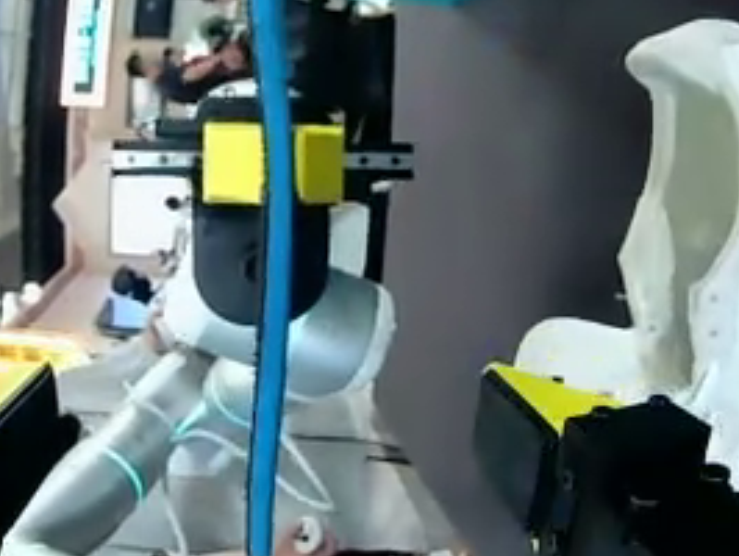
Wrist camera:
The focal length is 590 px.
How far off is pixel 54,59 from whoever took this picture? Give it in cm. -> I'd estimate 631.0 cm.
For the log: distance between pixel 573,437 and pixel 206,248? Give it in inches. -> approx 8.8 in
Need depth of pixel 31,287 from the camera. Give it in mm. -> Pixel 31,287 sits about 6946 mm away.
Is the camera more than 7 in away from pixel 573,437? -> no
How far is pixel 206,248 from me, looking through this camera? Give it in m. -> I'd estimate 0.275 m.
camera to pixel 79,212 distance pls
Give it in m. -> It's roughly 6.965 m from the lens.
